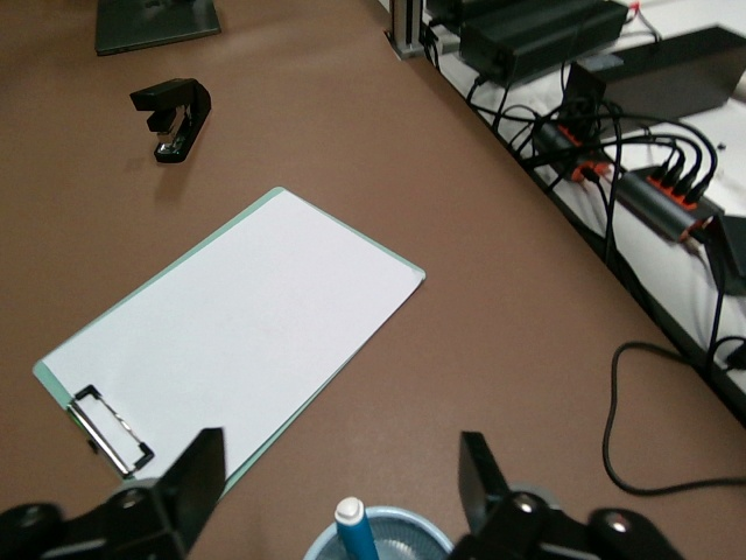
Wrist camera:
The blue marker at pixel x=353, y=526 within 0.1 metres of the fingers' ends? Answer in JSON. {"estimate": true}
